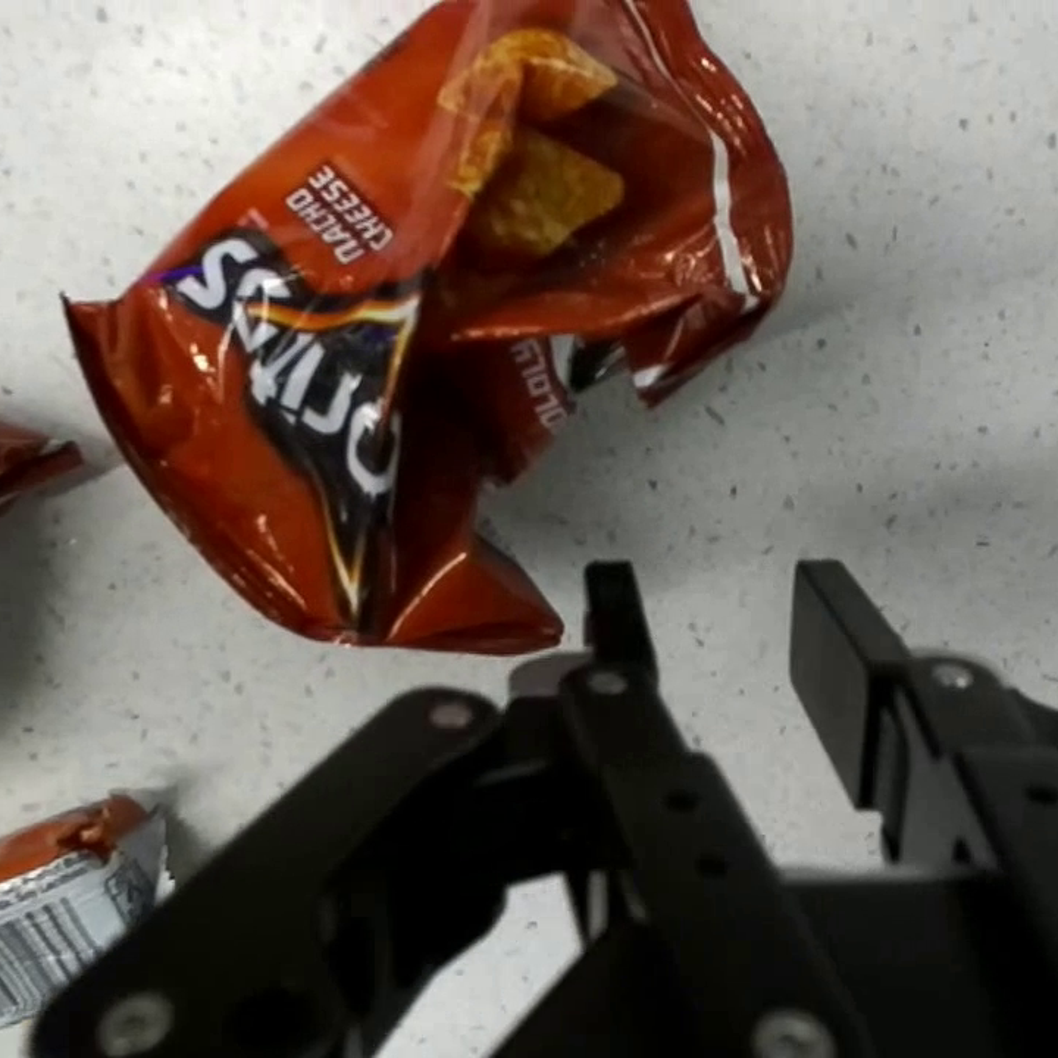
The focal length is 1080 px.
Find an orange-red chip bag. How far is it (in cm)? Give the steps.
Pixel: (498, 237)
Edge pixels: (207, 558), (754, 110)
Apparent size = sqrt((754 - 207)^2 + (558 - 110)^2) = 707 px
Physical size: about 12.3 cm
Distance from the camera = focal length * physical size / apparent size = 1080 * 12.3 / 707 = 18.8 cm
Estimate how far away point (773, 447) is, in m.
0.26
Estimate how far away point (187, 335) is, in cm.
18.1
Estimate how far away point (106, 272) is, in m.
0.24
